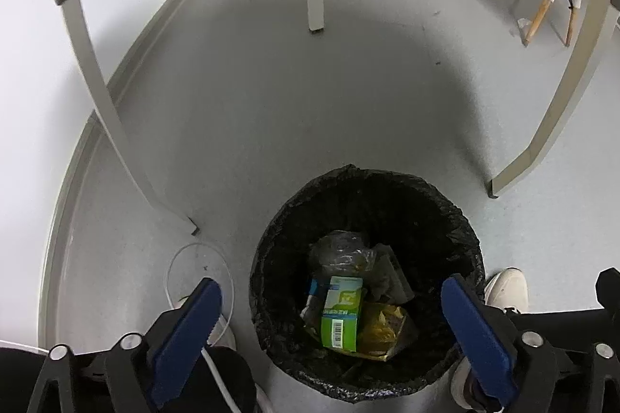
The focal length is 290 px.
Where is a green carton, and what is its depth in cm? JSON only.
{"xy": [343, 314], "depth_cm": 36.9}
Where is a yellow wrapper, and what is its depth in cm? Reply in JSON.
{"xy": [388, 331], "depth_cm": 35.7}
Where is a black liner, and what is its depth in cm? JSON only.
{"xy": [380, 184], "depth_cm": 34.2}
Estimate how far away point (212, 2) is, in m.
0.867
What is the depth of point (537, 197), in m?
0.603
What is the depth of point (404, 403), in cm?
45.7
